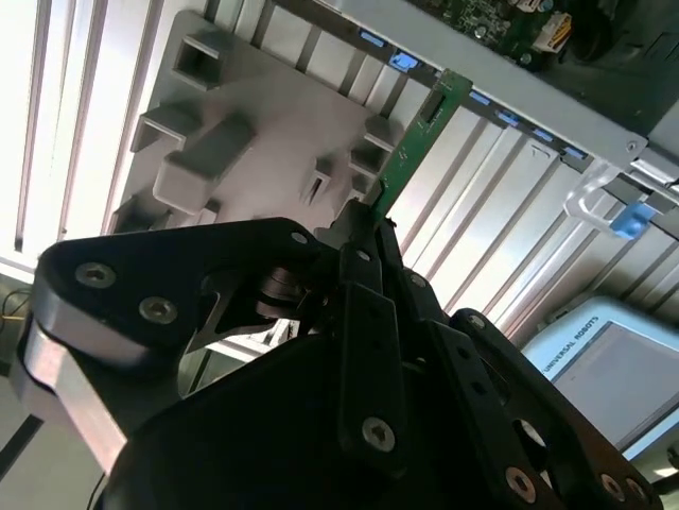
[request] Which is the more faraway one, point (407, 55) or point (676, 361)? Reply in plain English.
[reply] I think point (676, 361).
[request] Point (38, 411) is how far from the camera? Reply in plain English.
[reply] It's about 8.4 cm away.
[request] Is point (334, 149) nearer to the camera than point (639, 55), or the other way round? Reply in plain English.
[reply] Point (639, 55) is closer to the camera.
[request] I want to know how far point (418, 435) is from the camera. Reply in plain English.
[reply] The camera is 7.8 cm from point (418, 435).
